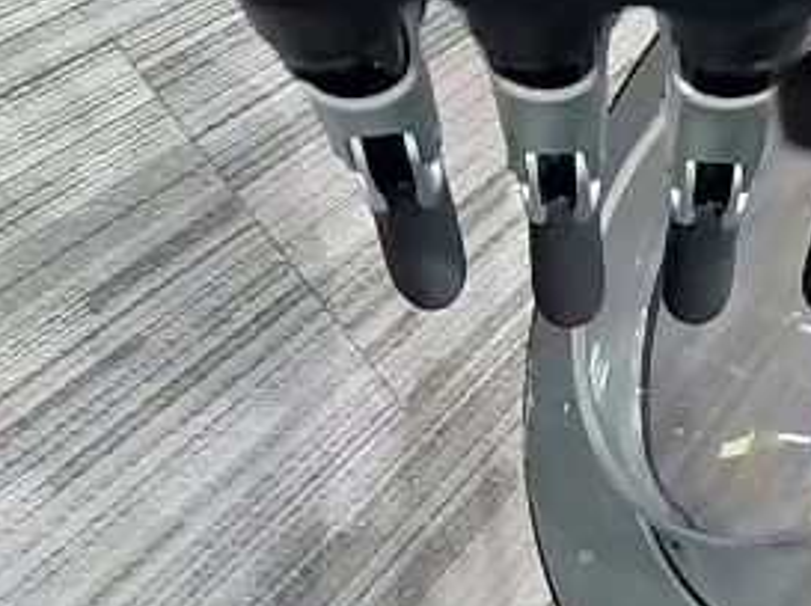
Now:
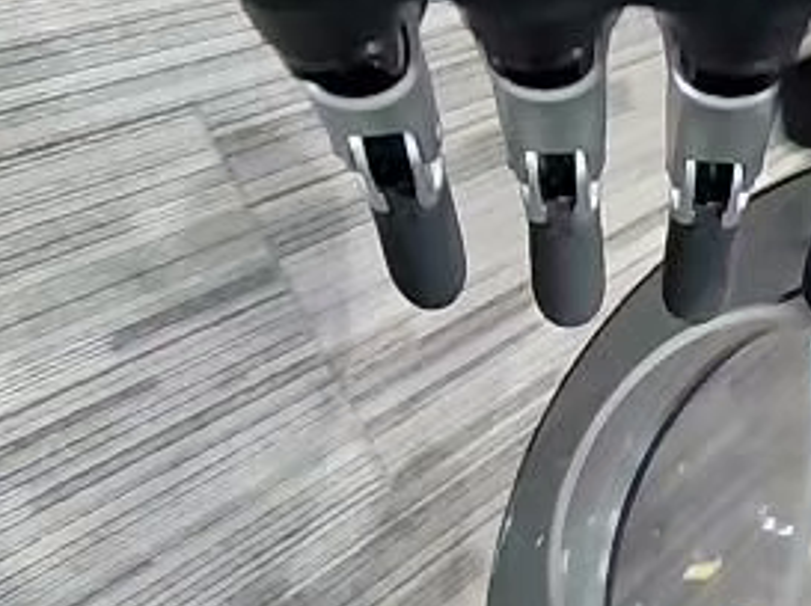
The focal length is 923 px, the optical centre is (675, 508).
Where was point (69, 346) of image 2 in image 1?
[47, 314]
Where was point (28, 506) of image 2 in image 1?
[48, 485]
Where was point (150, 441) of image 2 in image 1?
[152, 400]
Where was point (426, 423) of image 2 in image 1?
[425, 340]
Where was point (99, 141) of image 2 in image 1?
[25, 95]
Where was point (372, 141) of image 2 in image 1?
on the gripper
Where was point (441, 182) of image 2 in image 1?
on the gripper
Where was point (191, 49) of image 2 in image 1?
out of view
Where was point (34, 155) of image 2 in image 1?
out of view
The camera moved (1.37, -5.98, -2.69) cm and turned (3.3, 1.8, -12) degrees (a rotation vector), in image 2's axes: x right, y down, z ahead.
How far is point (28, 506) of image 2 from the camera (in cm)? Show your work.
Match in image 1: (48, 485)
Lens distortion: too large to triangulate
Depth by eye ≈ 57.0 cm
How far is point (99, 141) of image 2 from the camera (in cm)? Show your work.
Match in image 1: (25, 95)
Lens distortion: small
With the camera's turn undone = (25, 95) rotated by (-3.3, -1.8, 12) degrees = (95, 22)
Disparity in y = 22 - 141 = -119 px
Pixels from centre = 22 - 508 = -486 px
Depth = (focal length × move down - pixels from centre × move ahead) / disparity = (923 × (-5.98) - (-486) × (-2.69)) / (-119) = (-5519.54 - 1307.34) / (-119) = -6826.88 / (-119) = 57.4 cm
